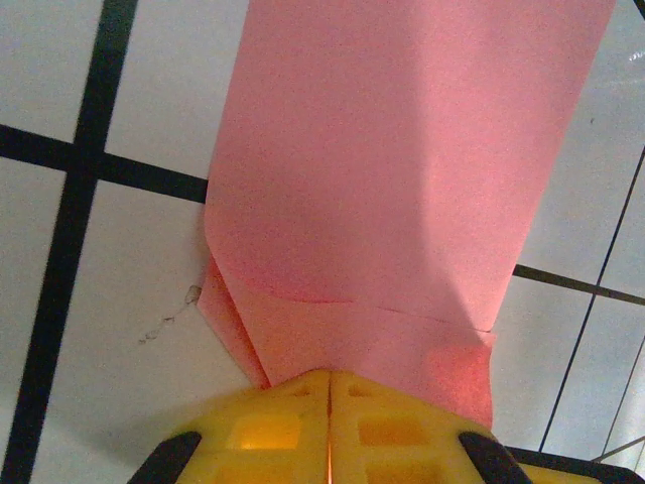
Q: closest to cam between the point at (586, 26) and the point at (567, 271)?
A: point at (586, 26)
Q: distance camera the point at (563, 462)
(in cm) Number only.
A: 11.1
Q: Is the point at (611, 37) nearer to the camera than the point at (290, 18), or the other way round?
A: point at (290, 18)
